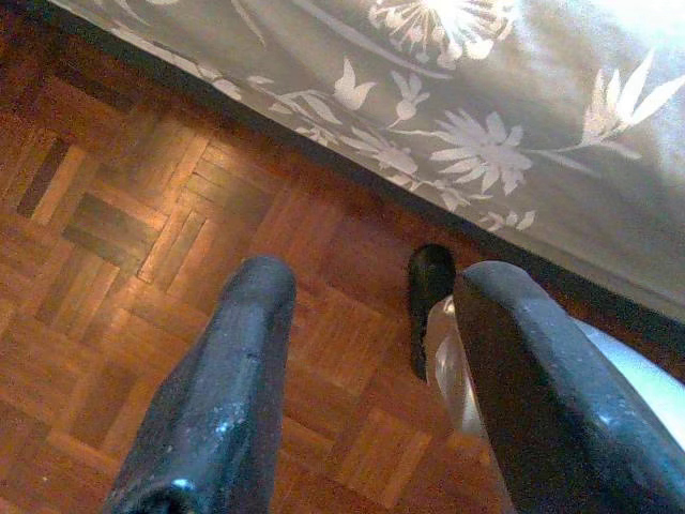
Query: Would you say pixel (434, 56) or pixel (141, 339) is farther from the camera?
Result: pixel (141, 339)
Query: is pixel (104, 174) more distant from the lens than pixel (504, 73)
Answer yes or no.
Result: yes
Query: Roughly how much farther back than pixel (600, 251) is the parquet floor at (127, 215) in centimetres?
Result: 30.0
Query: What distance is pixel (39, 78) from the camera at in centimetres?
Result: 68.5
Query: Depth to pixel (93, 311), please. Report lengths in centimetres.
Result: 68.9
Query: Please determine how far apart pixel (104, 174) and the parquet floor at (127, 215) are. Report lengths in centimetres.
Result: 7.7
